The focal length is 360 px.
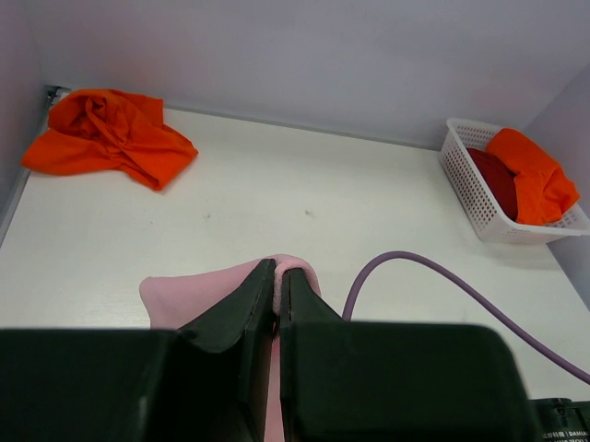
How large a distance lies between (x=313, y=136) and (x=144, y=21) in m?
0.412

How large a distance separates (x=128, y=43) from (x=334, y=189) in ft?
1.604

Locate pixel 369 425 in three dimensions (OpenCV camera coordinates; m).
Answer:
(0.006, 0.016, 0.029)

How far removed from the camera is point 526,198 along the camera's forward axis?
797 millimetres

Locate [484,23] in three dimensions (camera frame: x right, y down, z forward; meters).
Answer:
(0.398, -0.420, 0.735)

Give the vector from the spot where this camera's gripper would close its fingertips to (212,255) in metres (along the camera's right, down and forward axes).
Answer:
(-0.123, 0.030, 0.437)

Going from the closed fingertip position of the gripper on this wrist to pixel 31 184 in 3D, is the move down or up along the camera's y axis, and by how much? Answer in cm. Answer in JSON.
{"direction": "up", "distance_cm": 8.4}

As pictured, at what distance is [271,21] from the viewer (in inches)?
26.72

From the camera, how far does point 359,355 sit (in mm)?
33

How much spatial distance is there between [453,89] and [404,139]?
0.542ft

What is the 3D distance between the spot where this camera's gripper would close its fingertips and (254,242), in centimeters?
48.0

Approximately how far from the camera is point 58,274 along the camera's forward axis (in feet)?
1.633

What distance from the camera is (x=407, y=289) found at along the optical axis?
0.660m

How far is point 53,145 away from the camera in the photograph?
57.8cm

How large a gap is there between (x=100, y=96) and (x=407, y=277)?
63.1 cm

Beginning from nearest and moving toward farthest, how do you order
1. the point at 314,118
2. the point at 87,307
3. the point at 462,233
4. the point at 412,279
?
1. the point at 87,307
2. the point at 412,279
3. the point at 462,233
4. the point at 314,118

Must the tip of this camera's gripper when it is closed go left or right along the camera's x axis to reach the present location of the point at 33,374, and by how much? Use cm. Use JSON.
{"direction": "left", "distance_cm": 1.7}

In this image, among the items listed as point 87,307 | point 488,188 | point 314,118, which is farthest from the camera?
point 314,118

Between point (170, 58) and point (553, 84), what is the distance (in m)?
0.905

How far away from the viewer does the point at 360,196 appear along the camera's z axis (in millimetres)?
773

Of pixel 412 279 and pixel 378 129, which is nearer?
pixel 412 279

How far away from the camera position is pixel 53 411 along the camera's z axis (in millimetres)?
30

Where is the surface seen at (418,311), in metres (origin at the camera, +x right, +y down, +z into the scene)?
(0.226, 0.151, 0.636)

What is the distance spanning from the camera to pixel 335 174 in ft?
2.602

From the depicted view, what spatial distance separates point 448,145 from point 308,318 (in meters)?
0.912

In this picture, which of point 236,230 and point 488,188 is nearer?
point 236,230
